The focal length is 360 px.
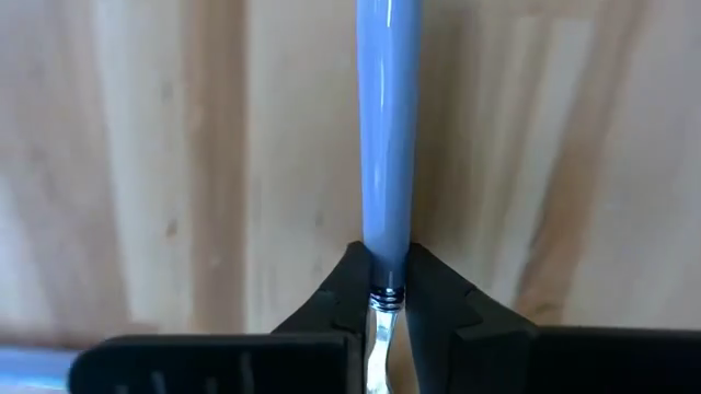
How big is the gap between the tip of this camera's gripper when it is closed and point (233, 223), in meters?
0.05

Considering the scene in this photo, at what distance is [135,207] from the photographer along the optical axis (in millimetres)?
113

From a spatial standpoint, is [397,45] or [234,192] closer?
[397,45]

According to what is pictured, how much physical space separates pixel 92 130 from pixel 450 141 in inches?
4.14

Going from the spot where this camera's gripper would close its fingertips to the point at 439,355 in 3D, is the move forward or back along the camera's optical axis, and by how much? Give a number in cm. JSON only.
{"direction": "back", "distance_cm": 3.9}

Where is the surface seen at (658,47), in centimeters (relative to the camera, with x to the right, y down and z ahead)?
(7.3, -3.6, 8.3)

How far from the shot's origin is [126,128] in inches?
4.10

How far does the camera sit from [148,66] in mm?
97

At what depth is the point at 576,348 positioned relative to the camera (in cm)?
3.5

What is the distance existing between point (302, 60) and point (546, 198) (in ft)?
0.25

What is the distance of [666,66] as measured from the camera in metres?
0.08

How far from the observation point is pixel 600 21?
8.3 cm

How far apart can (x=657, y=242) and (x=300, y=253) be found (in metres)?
0.10

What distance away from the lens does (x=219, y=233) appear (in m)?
0.11

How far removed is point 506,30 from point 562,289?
0.251 ft

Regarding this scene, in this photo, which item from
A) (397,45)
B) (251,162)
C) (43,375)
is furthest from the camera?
(43,375)

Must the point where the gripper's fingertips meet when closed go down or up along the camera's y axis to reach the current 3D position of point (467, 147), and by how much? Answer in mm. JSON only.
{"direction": "up", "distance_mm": 33}

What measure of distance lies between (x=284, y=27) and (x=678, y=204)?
0.378 ft

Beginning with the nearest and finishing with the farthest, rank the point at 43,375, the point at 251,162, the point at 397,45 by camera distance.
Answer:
the point at 397,45
the point at 251,162
the point at 43,375

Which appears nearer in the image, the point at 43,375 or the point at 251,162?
the point at 251,162

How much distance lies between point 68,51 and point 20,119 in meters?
0.03

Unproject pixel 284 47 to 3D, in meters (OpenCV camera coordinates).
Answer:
(-0.018, -0.040, 0.092)

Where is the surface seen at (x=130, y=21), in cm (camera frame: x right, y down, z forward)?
(-5.9, -4.8, 9.4)

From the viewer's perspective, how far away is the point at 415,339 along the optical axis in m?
0.09

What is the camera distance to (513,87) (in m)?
0.09

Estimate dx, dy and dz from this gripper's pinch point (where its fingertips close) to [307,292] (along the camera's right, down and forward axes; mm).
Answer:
(-25, 12, 7)
